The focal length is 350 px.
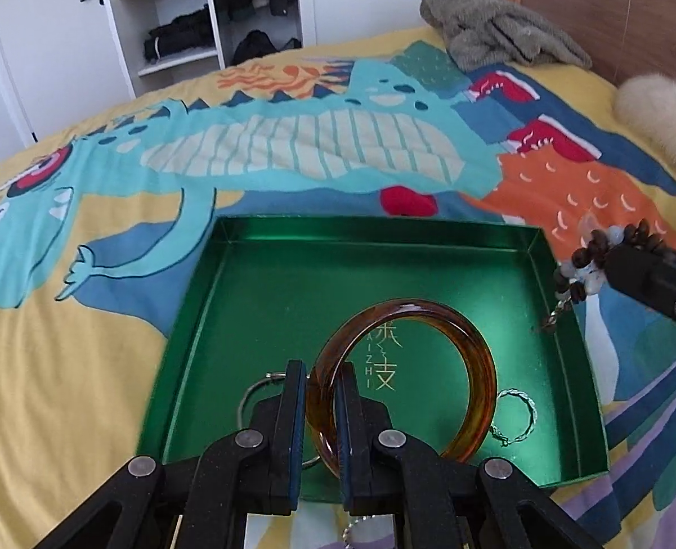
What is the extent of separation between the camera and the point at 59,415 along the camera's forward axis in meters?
0.200

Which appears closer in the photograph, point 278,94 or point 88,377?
point 88,377

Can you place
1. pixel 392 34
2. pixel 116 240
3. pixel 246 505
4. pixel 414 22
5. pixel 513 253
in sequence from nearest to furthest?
pixel 246 505 → pixel 513 253 → pixel 116 240 → pixel 392 34 → pixel 414 22

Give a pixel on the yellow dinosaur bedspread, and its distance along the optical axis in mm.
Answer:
(31,347), 238 mm

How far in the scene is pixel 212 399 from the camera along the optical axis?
0.221m

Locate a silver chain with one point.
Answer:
(363, 544)

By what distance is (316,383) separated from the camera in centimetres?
11.4

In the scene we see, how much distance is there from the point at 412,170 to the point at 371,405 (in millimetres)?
327

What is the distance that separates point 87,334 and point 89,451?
0.111 metres

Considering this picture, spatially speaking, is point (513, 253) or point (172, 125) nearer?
point (513, 253)

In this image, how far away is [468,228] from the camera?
0.291 metres

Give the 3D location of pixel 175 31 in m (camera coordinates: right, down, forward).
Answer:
(-0.651, -1.013, 1.053)

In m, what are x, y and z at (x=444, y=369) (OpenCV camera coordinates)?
(0.077, 0.067, 0.234)

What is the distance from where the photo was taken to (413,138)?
0.436m

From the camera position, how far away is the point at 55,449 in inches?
7.12

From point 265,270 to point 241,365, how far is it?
9.1cm

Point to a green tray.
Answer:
[256,302]

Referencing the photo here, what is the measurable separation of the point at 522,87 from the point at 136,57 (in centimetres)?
140.9

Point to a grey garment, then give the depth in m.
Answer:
(498, 29), 0.480 m

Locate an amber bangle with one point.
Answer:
[470,347]

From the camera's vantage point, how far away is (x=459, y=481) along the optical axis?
0.066 meters

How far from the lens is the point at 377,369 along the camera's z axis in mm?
236
